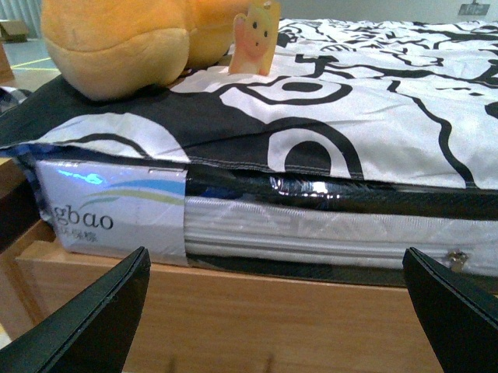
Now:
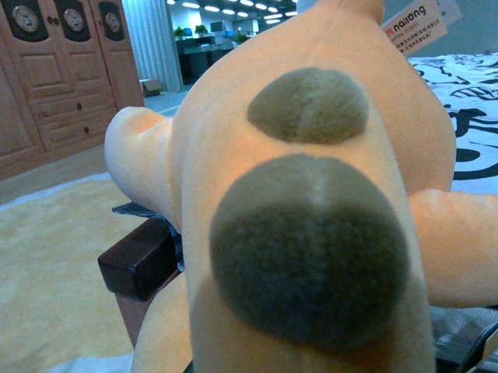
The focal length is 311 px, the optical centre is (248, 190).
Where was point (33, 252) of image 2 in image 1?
out of view
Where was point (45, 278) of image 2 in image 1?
out of view
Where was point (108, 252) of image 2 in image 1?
out of view
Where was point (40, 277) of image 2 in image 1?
out of view
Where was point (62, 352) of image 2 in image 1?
out of view
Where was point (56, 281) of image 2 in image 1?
out of view
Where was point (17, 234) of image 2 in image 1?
out of view
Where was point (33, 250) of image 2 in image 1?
out of view
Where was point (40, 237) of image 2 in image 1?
out of view
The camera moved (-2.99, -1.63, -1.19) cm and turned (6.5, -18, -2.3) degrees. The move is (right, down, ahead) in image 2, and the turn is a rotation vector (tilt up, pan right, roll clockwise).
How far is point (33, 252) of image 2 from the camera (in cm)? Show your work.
Match in image 1: out of view, so can't triangulate
Depth ~ 121.0 cm
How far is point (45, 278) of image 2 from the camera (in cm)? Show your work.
Match in image 1: out of view, so can't triangulate
Depth ~ 104.7 cm
